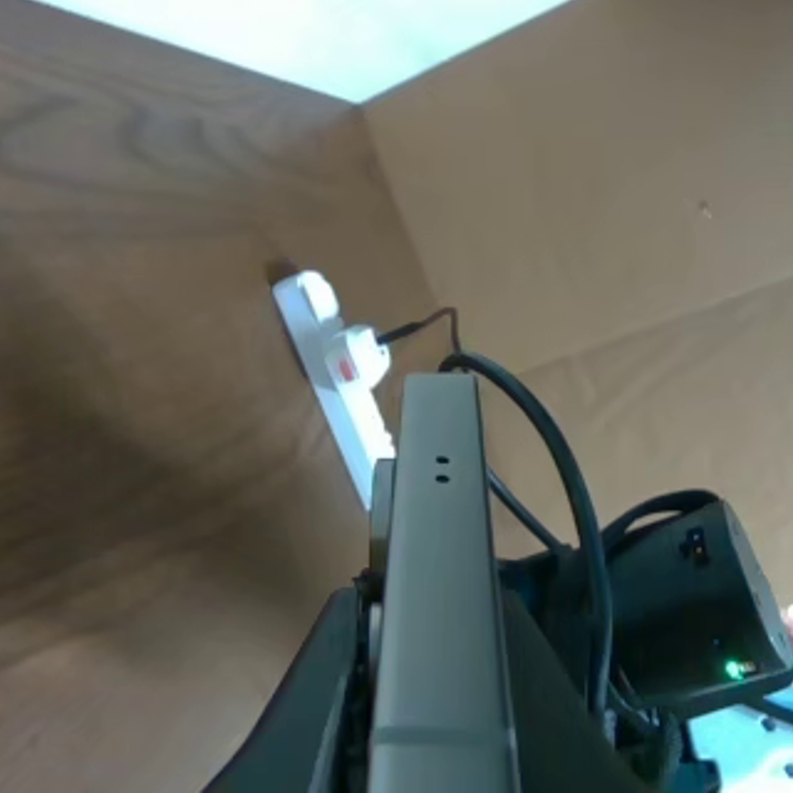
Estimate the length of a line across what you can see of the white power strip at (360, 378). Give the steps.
Real size ~ 6.2 cm
Edges: (318, 397), (386, 368)
Size in pixels = sqrt((386 - 318)**2 + (397 - 368)**2) = 74 px
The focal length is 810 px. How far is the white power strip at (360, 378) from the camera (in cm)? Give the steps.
Distance = focal length * real size / size in pixels = 810 * 6.2 / 74 = 67.9 cm
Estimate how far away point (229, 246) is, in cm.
62.7
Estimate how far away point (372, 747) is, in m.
0.062
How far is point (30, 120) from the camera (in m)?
0.462
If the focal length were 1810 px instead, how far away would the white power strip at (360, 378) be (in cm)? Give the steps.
Distance = focal length * real size / size in pixels = 1810 * 6.2 / 74 = 151.6 cm
